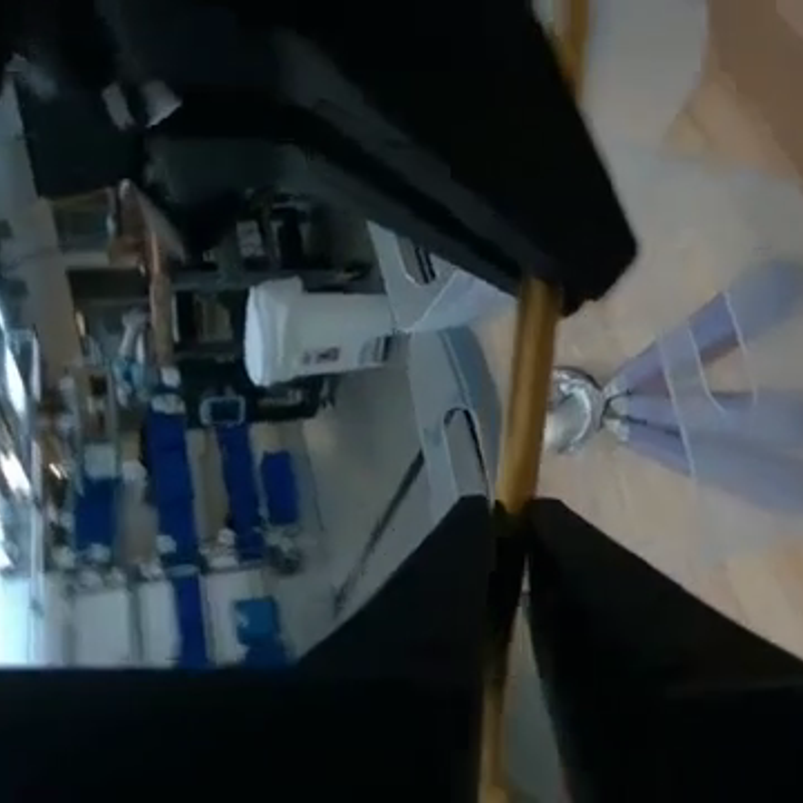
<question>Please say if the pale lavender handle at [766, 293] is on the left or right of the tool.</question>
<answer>I'd say right.</answer>
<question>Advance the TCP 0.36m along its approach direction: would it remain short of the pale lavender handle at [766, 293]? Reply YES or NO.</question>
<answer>NO</answer>
